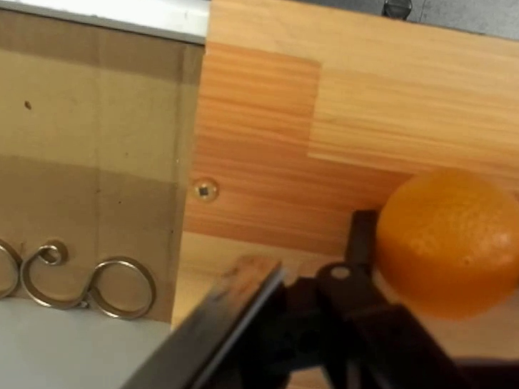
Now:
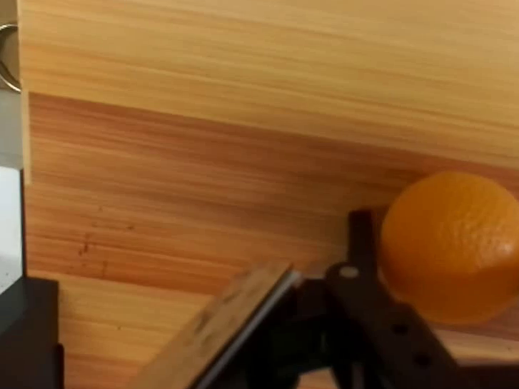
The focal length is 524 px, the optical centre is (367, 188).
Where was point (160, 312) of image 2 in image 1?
out of view
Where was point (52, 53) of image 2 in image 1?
hidden
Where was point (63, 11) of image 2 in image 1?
hidden
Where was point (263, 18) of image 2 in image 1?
hidden
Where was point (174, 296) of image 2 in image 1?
out of view
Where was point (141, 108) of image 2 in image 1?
out of view
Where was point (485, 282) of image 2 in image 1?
moved
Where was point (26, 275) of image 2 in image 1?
out of view
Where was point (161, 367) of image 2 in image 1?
on the gripper
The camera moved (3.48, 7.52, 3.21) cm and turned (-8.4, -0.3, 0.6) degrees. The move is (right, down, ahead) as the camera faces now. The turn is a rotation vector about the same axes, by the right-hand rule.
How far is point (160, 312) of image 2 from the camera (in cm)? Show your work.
Same point in image 1: out of view, so can't triangulate
Depth by eye ≈ 18.6 cm
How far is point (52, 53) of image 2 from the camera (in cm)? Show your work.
Same point in image 1: hidden, so can't triangulate
Depth by eye ≈ 15.8 cm
